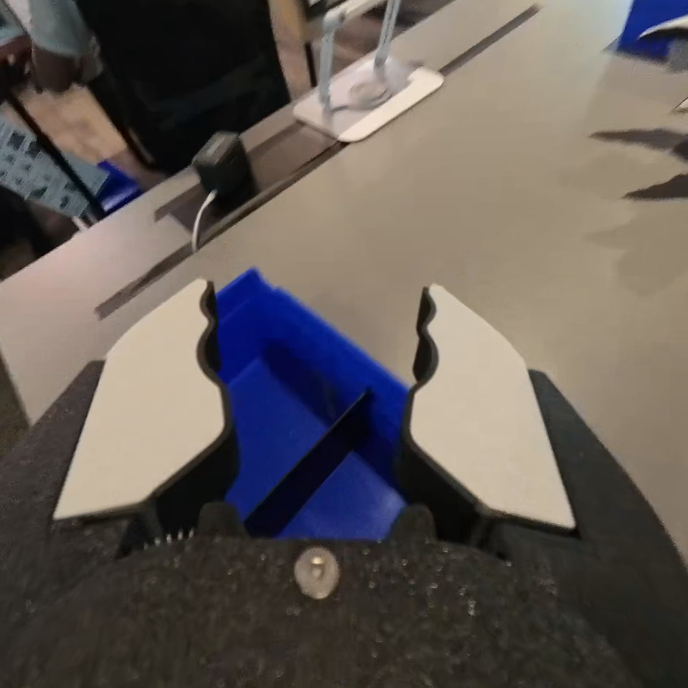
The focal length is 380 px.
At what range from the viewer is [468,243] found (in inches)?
17.48

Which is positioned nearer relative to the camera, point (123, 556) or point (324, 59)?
point (123, 556)

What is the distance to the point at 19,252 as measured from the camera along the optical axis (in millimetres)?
1633

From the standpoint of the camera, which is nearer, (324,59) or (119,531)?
(119,531)

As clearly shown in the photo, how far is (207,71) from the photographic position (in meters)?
0.971

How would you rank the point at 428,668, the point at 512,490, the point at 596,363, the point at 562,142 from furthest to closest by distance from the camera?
the point at 562,142 → the point at 596,363 → the point at 512,490 → the point at 428,668

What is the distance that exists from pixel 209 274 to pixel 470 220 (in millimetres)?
332

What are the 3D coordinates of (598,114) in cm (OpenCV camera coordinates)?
(36.0, -33.1, 53.0)

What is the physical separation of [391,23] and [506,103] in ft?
0.736

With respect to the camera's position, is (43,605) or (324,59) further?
(324,59)

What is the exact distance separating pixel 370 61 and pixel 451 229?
44.8 centimetres

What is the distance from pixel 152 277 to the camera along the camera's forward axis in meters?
0.471

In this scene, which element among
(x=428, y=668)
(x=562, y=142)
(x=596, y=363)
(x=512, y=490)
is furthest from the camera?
(x=562, y=142)

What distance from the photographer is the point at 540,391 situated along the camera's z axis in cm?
8.7

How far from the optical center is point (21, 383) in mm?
412

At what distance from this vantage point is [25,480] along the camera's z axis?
0.205 ft

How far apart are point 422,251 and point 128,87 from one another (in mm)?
976

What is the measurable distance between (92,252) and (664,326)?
680 mm

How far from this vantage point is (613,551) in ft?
0.203

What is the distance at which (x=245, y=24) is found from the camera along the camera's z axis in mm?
944

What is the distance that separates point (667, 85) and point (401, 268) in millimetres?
506

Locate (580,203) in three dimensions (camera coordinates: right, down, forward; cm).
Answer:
(28.2, -17.2, 45.5)

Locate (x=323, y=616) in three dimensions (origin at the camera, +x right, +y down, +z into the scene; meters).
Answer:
(-0.003, 0.032, 0.049)
